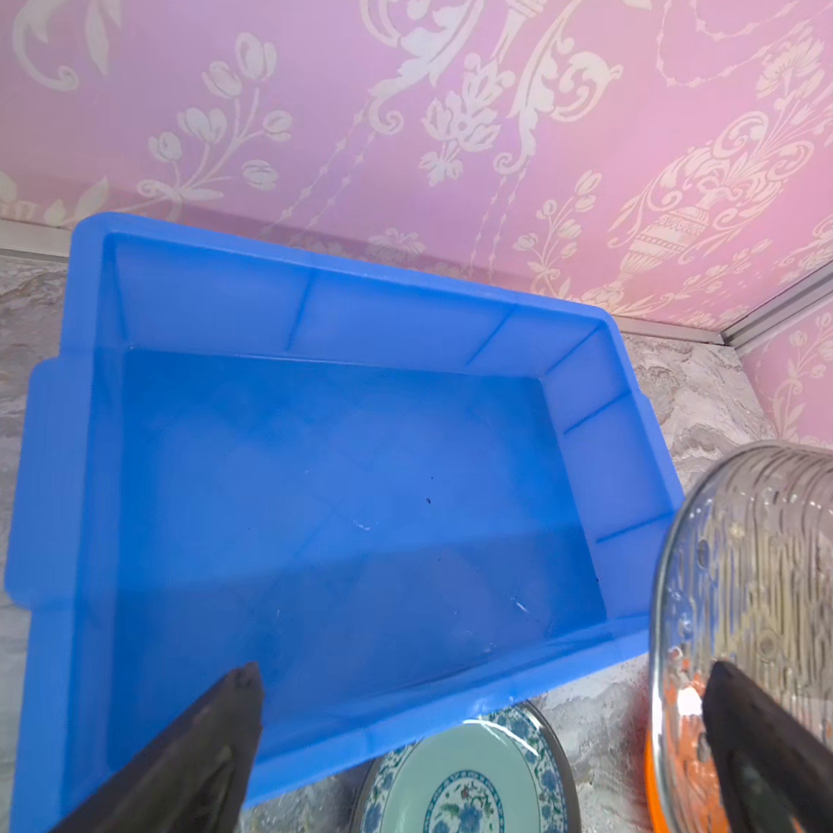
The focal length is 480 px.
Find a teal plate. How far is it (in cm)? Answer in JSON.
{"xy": [471, 790], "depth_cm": 29.5}
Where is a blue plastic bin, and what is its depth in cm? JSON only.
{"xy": [346, 470], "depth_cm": 33.3}
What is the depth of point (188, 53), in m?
0.259
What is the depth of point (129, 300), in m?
0.265
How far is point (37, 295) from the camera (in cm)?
28.6
